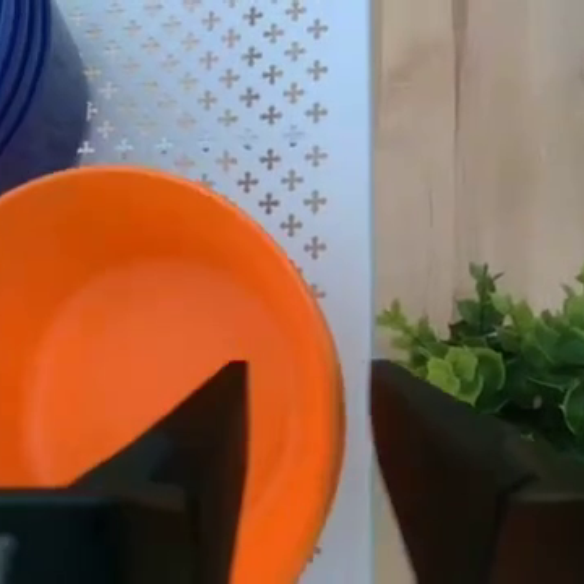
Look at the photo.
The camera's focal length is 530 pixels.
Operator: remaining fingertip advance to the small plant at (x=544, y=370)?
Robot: 0.057 meters
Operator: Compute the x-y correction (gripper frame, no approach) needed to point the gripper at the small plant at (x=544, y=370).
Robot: right by 0.081 meters / down by 0.026 meters
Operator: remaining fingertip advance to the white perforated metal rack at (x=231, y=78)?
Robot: 0.109 meters
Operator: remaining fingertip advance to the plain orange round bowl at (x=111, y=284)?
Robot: 0.062 meters
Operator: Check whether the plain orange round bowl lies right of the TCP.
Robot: nope
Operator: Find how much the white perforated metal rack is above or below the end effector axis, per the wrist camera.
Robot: up by 0.065 meters
